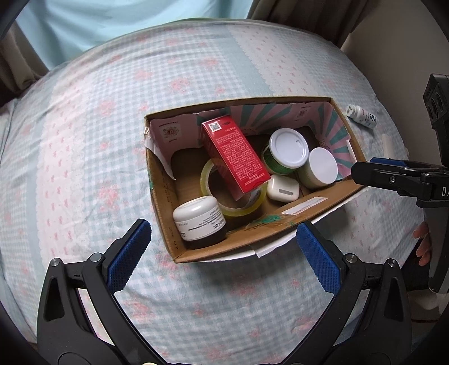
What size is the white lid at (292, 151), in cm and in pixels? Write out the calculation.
Real span ≈ 7.0 cm
Opposite edges: (273, 132), (304, 163)
Span in pixels = sqrt((304 - 273)^2 + (163 - 132)^2) = 44 px
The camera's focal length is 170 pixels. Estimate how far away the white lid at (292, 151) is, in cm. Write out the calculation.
Distance from the camera = focal length * real span / span in pixels = 170 * 7.0 / 44 = 27.0 cm
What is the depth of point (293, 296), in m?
0.23
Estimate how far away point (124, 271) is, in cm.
6.8
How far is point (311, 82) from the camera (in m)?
0.40
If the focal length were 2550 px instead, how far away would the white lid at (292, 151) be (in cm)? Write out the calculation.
Distance from the camera = focal length * real span / span in pixels = 2550 * 7.0 / 44 = 405.7 cm
